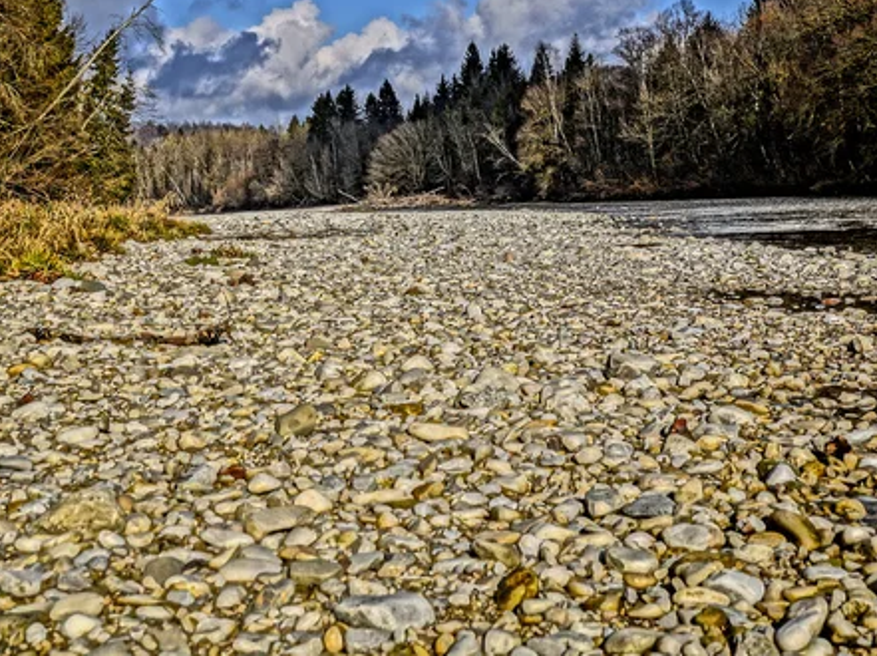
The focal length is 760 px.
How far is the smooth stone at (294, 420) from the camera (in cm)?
472.7
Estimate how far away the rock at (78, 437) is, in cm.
444.1
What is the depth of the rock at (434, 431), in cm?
458.2
